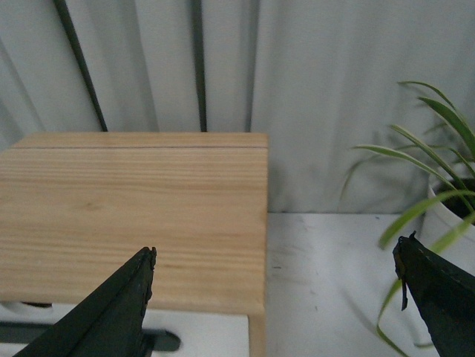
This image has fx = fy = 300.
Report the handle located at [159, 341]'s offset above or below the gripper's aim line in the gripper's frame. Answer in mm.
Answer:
down: 143 millimetres
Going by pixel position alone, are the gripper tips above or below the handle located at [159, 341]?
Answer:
above
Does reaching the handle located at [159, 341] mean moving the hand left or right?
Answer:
left
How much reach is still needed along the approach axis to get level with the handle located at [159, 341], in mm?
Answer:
54 millimetres
